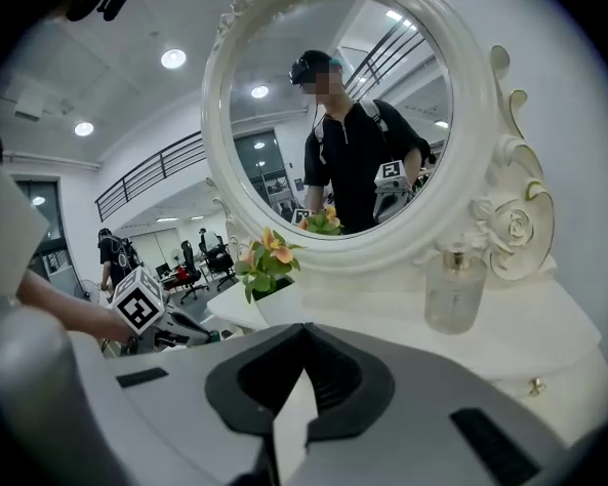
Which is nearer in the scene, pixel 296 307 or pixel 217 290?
pixel 296 307

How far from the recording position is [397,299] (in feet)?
0.69

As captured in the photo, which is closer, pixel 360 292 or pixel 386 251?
pixel 386 251

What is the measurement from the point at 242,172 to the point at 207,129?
15.5cm

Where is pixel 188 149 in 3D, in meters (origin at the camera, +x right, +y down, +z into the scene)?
(-2.776, -2.279, 2.910)

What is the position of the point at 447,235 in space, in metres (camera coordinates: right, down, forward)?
(0.182, -0.011, 0.155)

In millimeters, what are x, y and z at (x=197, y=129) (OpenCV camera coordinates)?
(-2555, -2750, 2836)

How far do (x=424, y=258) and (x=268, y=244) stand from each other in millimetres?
219

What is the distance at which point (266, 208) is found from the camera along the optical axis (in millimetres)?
352

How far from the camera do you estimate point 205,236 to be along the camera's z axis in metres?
2.94

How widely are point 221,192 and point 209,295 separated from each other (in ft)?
9.80

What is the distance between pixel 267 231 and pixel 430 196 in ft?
0.69

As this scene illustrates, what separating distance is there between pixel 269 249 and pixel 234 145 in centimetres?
34.0

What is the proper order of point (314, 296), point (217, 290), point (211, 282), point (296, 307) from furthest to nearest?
point (211, 282) > point (217, 290) > point (314, 296) > point (296, 307)

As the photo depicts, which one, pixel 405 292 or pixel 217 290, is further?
pixel 217 290

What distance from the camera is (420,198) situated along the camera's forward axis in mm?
167

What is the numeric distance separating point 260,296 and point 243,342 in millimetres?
144

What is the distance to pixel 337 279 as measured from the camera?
271 mm

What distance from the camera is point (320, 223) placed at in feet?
1.17

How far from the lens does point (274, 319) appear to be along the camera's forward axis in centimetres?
21.3

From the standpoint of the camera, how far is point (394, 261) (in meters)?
0.20

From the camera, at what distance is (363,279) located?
0.25 meters

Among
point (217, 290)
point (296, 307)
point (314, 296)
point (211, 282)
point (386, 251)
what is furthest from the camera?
point (211, 282)
